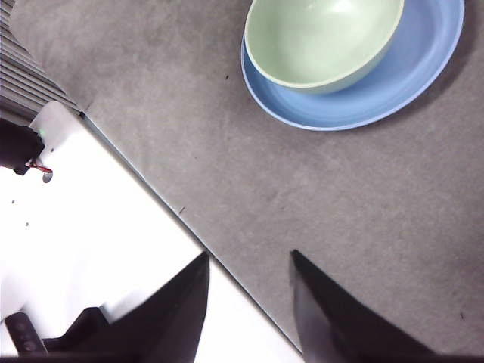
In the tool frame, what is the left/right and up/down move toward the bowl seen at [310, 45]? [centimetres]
right 6.4; up 7.4
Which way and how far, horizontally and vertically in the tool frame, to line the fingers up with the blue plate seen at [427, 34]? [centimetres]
right 15.9; up 8.3
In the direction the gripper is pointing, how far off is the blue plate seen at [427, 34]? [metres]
0.226
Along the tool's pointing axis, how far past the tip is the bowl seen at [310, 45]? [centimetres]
27.5
